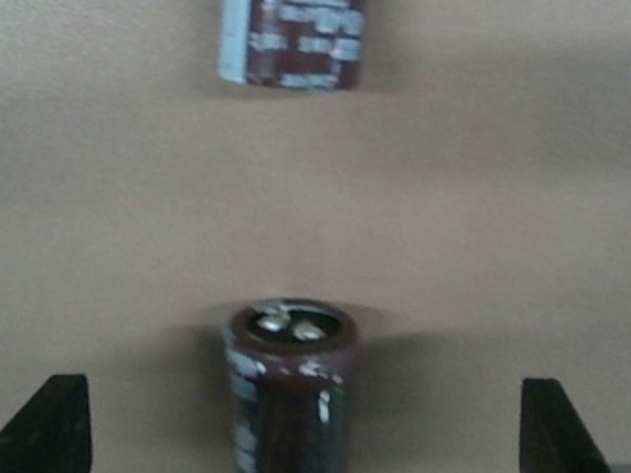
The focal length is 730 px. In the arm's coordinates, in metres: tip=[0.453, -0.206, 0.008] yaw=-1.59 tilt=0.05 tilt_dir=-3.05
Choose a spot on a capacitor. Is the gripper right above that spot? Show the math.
Capacitor: at (292, 349)
Going straight down, the gripper lands at: (304, 417)
Error right in the picture ≈ -0.001 m
Error up in the picture ≈ 0.019 m
Picture right, in the arm's axes = (cos(yaw), sin(yaw)) = (cos(-1.59), sin(-1.59)) = (-0.019, -1.000)
Picture up, in the arm's axes = (-sin(yaw), cos(yaw)) = (1.000, -0.019)
Move = error right · picture right + error up · picture up = -0.001 · (-0.019, -1.000) + 0.019 · (1.000, -0.019) = (0.019, 0.001) m
Target = tip + move = (0.453, -0.206) + (0.019, 0.001) = (0.472, -0.205) m
Distance to move = √(0.019² + 0.001²) = 0.019 m
Lined up (within 0.02 m)? 0.019 < 0.02, so yes
